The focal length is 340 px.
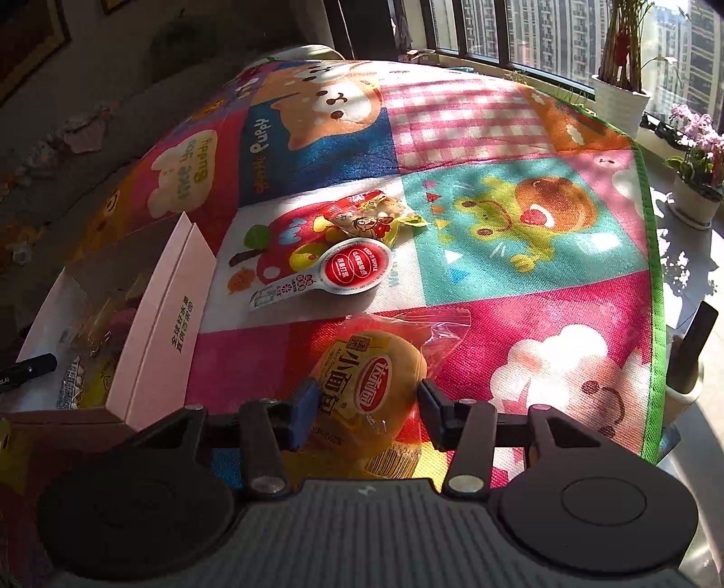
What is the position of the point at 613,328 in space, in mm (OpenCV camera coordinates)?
(172, 16, 189)

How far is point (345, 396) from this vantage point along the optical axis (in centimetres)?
12.7

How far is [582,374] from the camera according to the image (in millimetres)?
176

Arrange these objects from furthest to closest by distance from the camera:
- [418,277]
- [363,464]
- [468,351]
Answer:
[418,277]
[468,351]
[363,464]

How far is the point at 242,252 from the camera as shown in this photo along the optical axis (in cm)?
32.2

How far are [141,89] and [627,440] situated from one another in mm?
1808

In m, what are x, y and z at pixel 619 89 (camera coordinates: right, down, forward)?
(1.174, -1.005, 0.986)

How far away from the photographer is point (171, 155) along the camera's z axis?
429mm

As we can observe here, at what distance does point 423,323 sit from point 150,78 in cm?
164.4

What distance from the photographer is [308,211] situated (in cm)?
35.1

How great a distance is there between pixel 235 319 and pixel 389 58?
1389 mm

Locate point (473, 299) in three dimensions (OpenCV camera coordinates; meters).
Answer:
(0.076, -0.004, 0.233)

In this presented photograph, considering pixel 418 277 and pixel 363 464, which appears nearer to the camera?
pixel 363 464

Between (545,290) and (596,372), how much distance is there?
7.5cm

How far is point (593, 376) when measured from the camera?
172 millimetres

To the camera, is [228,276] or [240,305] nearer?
[240,305]

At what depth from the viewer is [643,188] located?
257mm

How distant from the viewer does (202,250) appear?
0.292 m

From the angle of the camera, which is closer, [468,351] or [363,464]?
[363,464]

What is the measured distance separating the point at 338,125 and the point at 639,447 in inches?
17.46

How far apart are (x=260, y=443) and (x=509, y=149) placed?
0.403 meters

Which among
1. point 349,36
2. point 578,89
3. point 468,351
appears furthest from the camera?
point 578,89

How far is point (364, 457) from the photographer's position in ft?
0.397
